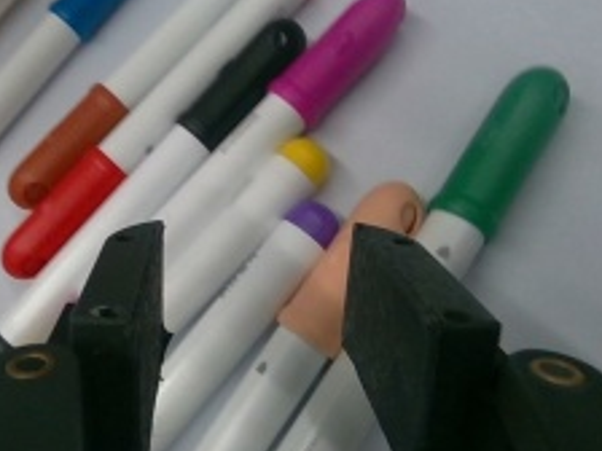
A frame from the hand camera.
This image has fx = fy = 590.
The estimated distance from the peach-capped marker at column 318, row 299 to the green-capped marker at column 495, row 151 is 6 centimetres.
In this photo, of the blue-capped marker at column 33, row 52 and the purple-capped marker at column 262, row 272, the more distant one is the blue-capped marker.
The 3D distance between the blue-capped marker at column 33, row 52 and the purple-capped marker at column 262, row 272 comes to 12 centimetres.
